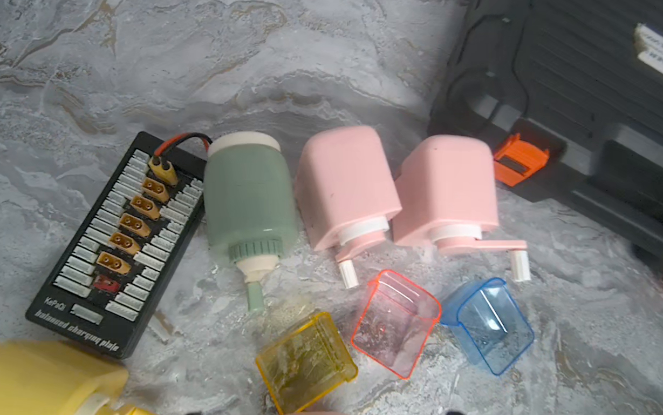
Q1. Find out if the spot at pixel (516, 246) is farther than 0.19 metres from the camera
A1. Yes.

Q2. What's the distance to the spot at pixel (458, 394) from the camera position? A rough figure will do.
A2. Approximately 0.29 metres.

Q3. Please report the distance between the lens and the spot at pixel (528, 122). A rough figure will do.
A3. Approximately 0.29 metres.

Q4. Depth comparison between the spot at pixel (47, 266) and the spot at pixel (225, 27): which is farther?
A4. The spot at pixel (225, 27).

